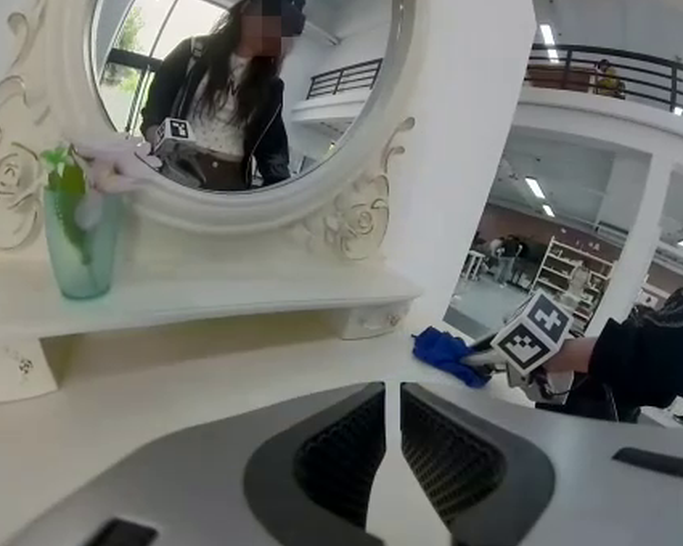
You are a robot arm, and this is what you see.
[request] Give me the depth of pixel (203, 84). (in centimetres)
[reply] I'd estimate 25.8 cm.
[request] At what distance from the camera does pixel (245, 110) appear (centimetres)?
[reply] I'd estimate 30.3 cm.
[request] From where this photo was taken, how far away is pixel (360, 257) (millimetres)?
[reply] 496 mm.
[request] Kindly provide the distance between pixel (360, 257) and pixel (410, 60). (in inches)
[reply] About 15.6 in, straight-line.
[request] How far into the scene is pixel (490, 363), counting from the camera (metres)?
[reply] The camera is 0.308 m from pixel (490, 363).
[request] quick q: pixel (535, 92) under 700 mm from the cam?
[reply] no
